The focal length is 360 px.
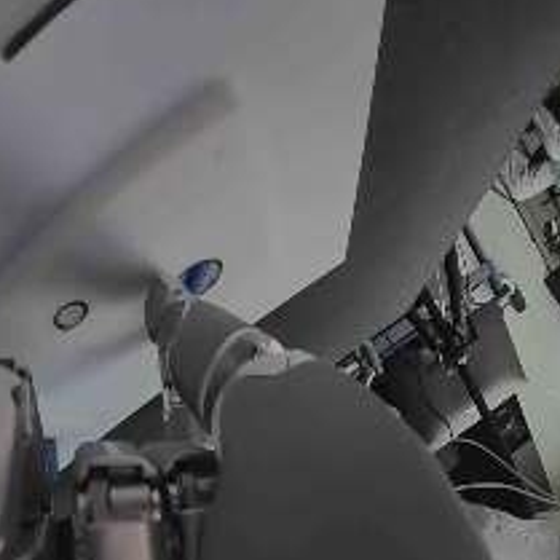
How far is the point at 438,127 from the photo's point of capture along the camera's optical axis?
0.597ft

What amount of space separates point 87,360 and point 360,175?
0.143 meters

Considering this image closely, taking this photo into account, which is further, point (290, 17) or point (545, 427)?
point (545, 427)

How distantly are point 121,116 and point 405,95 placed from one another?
11.5cm

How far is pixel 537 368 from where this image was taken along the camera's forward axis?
103.51 inches

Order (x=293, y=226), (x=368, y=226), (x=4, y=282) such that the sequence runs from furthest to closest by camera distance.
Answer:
(x=368, y=226), (x=293, y=226), (x=4, y=282)

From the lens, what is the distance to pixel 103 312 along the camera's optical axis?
117 mm

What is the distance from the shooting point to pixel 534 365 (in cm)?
264.1

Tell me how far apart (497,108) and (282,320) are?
192mm

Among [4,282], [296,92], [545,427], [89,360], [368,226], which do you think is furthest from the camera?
[545,427]

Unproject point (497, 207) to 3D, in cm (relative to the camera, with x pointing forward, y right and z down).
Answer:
(289.7, 188.1, -60.1)

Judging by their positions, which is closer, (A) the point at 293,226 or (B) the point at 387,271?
(A) the point at 293,226

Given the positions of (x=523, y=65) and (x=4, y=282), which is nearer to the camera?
(x=4, y=282)

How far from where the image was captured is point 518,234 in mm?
2814

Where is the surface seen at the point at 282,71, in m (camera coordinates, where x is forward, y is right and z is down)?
(0.099, 0.001, -0.048)

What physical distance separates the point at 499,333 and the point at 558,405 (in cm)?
191.9

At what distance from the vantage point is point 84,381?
14.5 centimetres

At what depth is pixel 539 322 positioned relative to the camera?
2669 mm

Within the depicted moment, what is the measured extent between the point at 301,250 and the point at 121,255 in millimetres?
109

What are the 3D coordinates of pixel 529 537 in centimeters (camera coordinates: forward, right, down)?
(29.4, 28.2, 20.4)

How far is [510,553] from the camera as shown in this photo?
0.900 feet

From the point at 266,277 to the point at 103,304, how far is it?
0.094m

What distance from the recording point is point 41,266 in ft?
0.281
